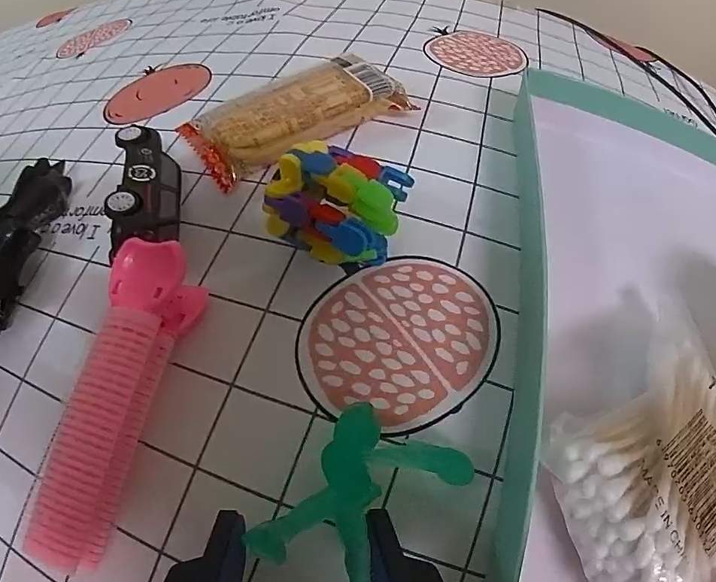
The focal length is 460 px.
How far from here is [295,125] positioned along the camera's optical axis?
0.610 feet

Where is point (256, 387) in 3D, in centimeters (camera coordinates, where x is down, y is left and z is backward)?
(3.1, 3.2, -14.3)

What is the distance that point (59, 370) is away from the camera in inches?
5.82

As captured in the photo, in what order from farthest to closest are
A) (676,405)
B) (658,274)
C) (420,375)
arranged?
(658,274)
(420,375)
(676,405)

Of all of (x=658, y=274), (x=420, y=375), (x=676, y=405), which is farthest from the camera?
(x=658, y=274)

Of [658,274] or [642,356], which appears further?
[658,274]

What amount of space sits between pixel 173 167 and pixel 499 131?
0.152 meters

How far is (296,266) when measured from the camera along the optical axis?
0.169 metres

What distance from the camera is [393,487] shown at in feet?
0.411

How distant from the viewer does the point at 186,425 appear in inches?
5.34

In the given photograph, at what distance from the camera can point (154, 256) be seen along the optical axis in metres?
0.136

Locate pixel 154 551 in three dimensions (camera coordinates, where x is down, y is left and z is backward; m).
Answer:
(0.076, 0.061, -0.113)

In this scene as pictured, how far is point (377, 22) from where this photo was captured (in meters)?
0.287

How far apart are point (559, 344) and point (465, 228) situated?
5.8 cm

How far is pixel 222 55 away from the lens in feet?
0.884

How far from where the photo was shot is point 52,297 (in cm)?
16.7

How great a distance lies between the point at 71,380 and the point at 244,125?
12.3 centimetres

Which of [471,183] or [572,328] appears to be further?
[471,183]

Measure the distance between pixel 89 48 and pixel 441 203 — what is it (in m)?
0.342

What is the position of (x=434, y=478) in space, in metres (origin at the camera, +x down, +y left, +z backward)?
(0.054, -0.024, -0.127)

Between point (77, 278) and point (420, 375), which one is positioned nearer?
point (420, 375)

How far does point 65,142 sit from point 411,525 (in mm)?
274

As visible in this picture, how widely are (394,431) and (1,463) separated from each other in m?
0.146
